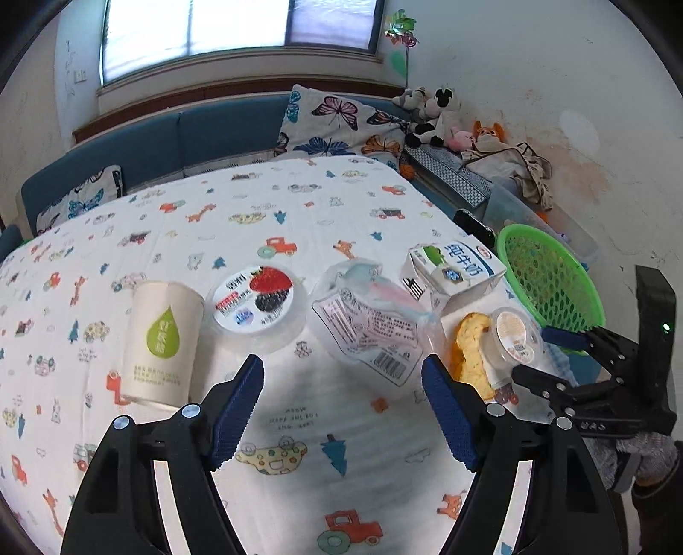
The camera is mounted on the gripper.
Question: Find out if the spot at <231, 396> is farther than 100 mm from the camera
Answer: Nope

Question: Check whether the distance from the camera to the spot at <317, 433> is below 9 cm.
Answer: Nope

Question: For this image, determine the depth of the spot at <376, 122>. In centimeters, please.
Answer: 103

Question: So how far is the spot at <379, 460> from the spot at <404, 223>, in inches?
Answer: 12

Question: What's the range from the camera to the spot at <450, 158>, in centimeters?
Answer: 100

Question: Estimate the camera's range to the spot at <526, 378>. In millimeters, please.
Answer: 161

